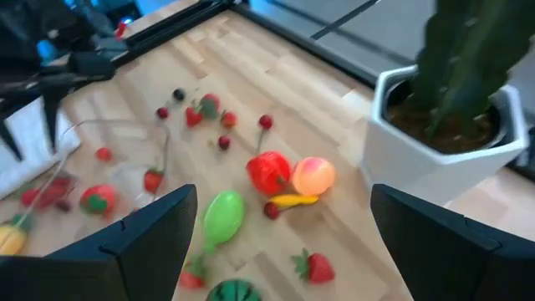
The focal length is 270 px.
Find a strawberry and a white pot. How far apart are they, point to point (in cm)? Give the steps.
Strawberry: pixel (313, 264), depth ≈ 30.9 cm
White pot: pixel (402, 164), depth ≈ 27.4 cm
Gap in the image plane ≈ 14.4 cm
Depth gap = 30.9 - 27.4 = 3.5 cm
Straight-line distance = √(gap in the image plane² + depth gap²) = √(14.4² + 3.5²) = 14.8 cm
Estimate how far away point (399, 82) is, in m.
0.305
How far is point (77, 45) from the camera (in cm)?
58.5
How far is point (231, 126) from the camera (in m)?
0.485
